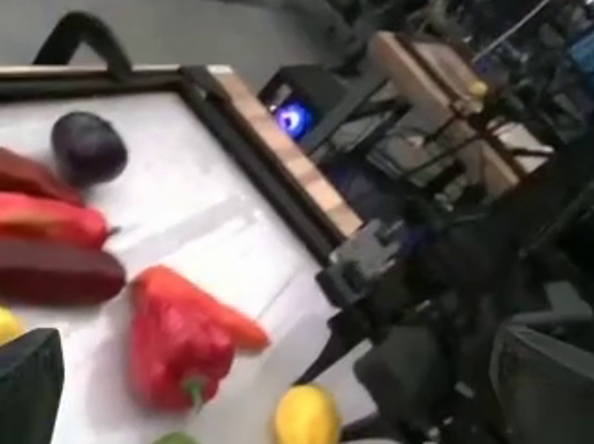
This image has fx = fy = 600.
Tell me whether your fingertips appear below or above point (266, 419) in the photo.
above

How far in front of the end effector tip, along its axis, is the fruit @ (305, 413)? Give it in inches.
12.1 inches

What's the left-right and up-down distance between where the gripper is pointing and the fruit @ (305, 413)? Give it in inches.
right: 2.1 inches, then down: 8.9 inches

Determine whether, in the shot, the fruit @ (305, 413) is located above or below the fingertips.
below

